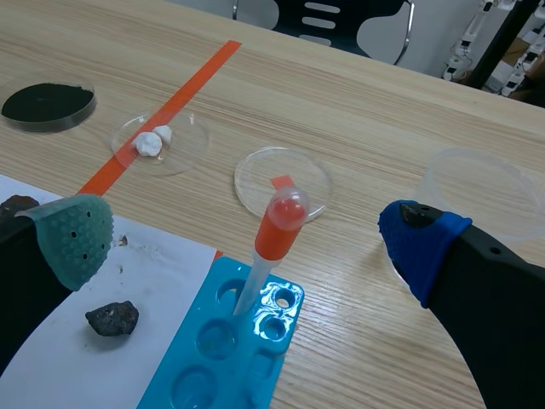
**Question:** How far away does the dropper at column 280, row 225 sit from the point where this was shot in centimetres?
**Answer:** 9.5 cm

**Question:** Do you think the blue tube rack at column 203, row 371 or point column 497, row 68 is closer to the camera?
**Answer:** the blue tube rack at column 203, row 371

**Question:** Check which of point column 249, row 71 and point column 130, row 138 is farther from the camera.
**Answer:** point column 249, row 71

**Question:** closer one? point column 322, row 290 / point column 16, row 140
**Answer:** point column 322, row 290

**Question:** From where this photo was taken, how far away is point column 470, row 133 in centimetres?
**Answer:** 40.4 cm

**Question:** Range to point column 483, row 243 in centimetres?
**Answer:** 7.9 cm

